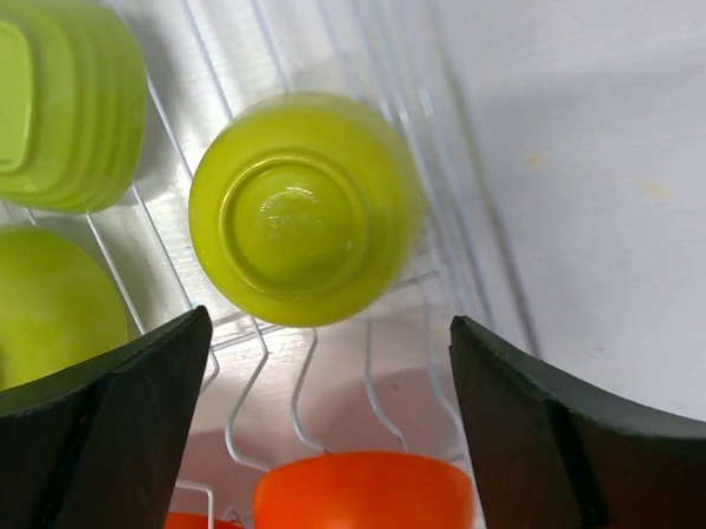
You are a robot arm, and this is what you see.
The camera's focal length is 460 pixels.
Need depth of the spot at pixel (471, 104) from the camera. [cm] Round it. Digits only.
24
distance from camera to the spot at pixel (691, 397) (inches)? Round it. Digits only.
11
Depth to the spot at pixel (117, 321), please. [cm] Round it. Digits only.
24
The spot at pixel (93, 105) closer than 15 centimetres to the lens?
no
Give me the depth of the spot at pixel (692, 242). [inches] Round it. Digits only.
10
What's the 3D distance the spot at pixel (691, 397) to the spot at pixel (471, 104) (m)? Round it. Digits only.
0.22
